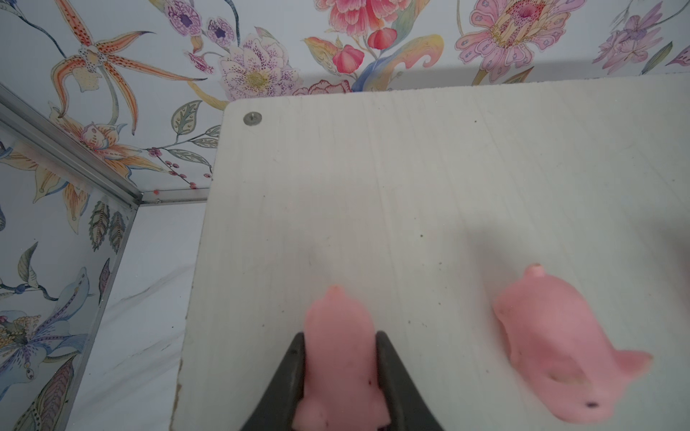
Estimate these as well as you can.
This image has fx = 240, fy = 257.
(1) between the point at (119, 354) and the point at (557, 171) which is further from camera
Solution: The point at (119, 354).
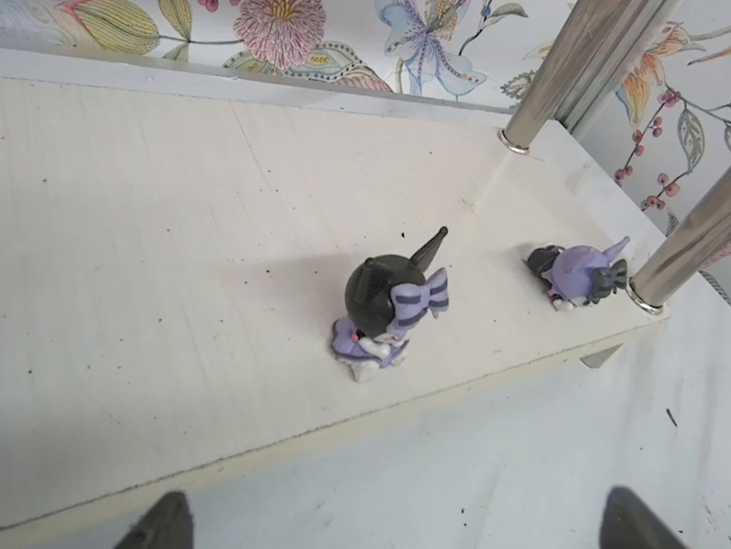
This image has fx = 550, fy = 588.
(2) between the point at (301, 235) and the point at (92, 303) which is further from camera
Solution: The point at (301, 235).
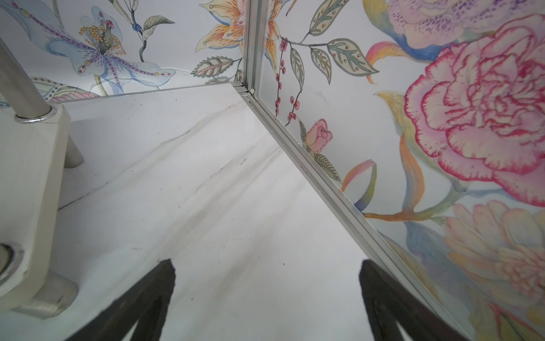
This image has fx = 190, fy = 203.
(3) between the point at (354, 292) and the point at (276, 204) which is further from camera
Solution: The point at (276, 204).
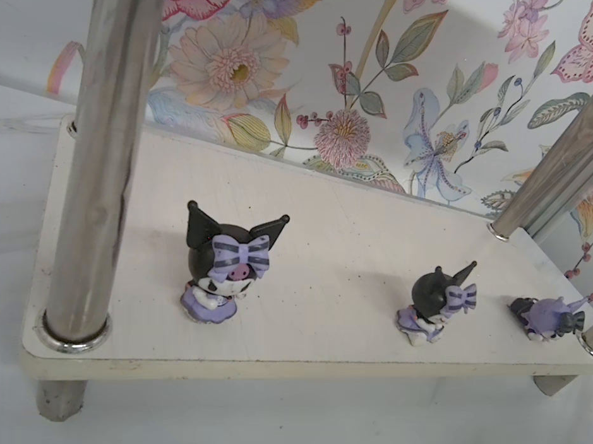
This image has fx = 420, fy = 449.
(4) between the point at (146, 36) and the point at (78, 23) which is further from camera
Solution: The point at (78, 23).
